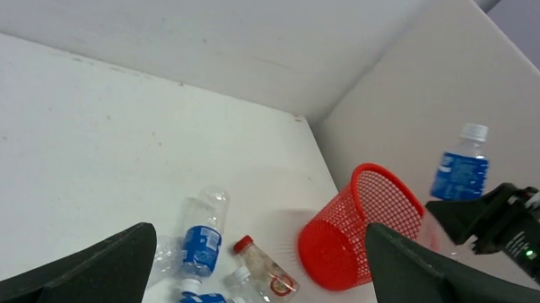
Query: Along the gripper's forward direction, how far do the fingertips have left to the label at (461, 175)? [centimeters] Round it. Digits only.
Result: 24
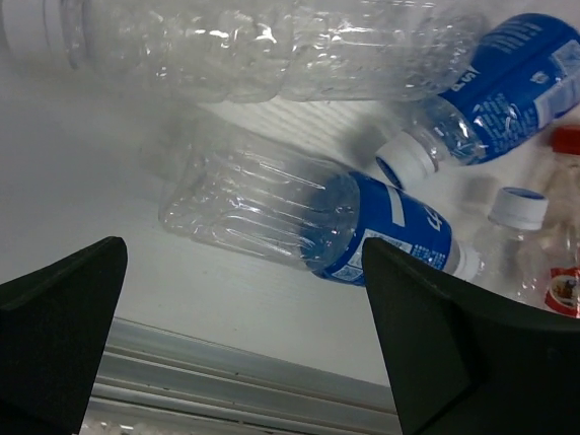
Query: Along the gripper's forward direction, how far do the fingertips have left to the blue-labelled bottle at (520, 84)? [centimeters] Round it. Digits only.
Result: 9
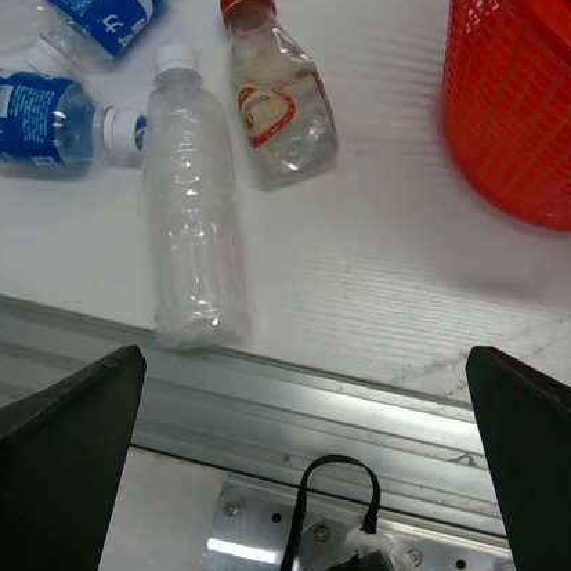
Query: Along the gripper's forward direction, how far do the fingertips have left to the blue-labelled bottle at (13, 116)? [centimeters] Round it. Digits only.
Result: 23
